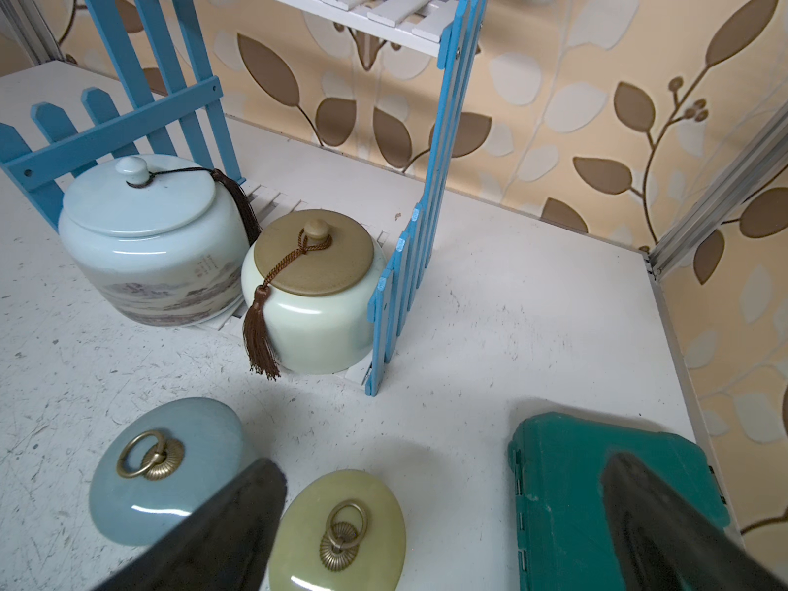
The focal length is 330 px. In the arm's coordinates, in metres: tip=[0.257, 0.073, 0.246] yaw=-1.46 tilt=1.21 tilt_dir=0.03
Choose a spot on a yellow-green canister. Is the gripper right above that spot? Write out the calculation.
Yellow-green canister: at (340, 531)
Where the gripper would land: (392, 550)
Gap right in the image ≈ -0.032 m
Gap up in the image ≈ 0.007 m
Image right, in the arm's axes = (cos(yaw), sin(yaw)) = (cos(-1.46), sin(-1.46)) = (0.111, -0.994)
Image up, in the arm's axes = (-sin(yaw), cos(yaw)) = (0.994, 0.111)
Move = gap right × image right + gap up × image up = -0.032 × (0.111, -0.994) + 0.007 × (0.994, 0.111) = (0.003, 0.033) m
Target = tip + move = (0.257, 0.073) + (0.003, 0.033) = (0.260, 0.106) m
Length of the move = √(0.003² + 0.033²) = 0.033 m
Lined up (within 0.02 m)? 0.033 ≥ 0.02, so no
